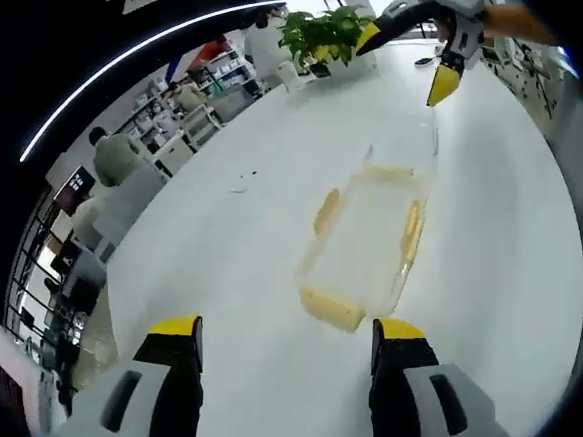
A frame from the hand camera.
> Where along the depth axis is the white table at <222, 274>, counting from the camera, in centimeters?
Approximately 29 centimeters
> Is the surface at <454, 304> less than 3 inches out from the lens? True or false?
False
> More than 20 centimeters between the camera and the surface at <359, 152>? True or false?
True
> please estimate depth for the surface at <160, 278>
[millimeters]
Approximately 362 millimeters
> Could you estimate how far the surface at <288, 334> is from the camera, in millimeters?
Approximately 188 millimeters
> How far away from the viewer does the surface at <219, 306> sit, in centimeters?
Approximately 25 centimeters
